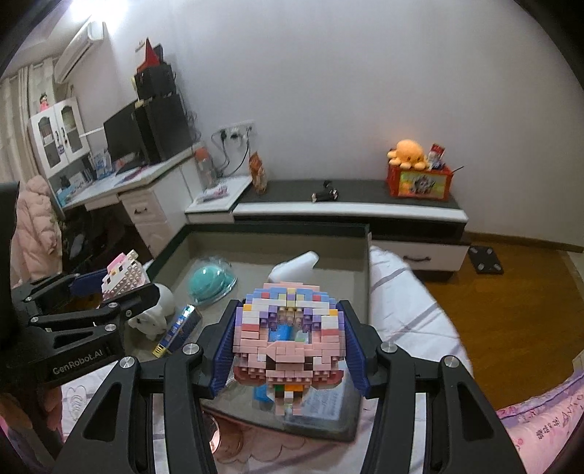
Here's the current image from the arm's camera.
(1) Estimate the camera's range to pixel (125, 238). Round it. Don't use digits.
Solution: one hundred ninety-eight centimetres
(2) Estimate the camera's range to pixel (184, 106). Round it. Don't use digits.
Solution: one hundred ten centimetres
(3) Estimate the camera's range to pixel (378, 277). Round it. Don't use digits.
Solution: twenty-seven centimetres
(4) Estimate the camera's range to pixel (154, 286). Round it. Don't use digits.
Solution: fifteen centimetres
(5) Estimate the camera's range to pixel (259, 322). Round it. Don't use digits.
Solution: ten centimetres
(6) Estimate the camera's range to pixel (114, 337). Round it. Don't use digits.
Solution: nine centimetres
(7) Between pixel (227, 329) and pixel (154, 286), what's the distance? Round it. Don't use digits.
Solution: ten centimetres
